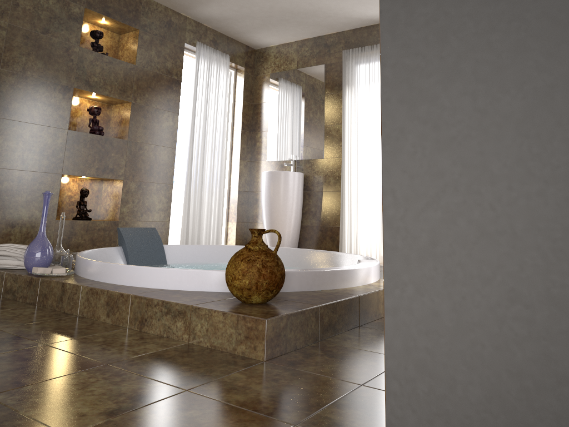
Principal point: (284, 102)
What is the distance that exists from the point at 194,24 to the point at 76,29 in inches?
56.5

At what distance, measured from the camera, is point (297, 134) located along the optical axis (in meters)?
5.48

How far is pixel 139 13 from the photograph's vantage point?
463 cm

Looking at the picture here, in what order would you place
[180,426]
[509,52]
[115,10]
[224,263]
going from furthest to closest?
[115,10] → [224,263] → [180,426] → [509,52]

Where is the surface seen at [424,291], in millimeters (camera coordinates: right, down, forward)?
(199, 267, 683)

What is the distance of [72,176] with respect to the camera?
403 centimetres

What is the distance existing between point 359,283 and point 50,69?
2915 mm

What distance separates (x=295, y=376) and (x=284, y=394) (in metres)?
0.15

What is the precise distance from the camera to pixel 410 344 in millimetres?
678

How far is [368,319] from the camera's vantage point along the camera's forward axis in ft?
6.94

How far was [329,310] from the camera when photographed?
185 cm

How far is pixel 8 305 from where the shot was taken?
87.9 inches

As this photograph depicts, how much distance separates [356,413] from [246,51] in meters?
5.07

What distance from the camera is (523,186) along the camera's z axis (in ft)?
2.10

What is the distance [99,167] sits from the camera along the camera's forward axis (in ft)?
13.4

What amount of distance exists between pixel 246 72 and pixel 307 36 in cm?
87

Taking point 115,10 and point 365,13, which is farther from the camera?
point 365,13

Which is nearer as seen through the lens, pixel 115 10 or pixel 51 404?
pixel 51 404

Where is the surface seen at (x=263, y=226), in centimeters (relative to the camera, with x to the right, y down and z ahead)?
(-24, 141, 550)

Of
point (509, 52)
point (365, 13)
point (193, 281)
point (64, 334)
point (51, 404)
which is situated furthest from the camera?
point (365, 13)

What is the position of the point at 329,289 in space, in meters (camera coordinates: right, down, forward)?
(0.20, 0.85, 2.19)

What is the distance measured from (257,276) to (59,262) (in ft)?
4.52
